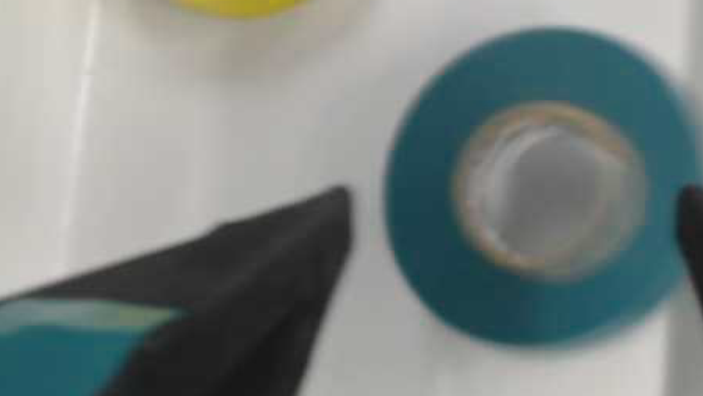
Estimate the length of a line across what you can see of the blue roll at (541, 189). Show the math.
Real size ≈ 6.2 cm
Edges: (508, 344), (576, 30)
Size in pixels = √((576 − 508)² + (344 − 30)²) = 321 px
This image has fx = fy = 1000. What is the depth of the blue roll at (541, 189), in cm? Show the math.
Distance = focal length × real size / size in pixels = 1000 × 6.2 / 321 = 19.3 cm
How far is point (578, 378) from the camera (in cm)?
23.7
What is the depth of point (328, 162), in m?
0.25
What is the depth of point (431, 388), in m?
0.24
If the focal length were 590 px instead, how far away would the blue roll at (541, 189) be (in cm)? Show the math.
Distance = focal length × real size / size in pixels = 590 × 6.2 / 321 = 11.4 cm
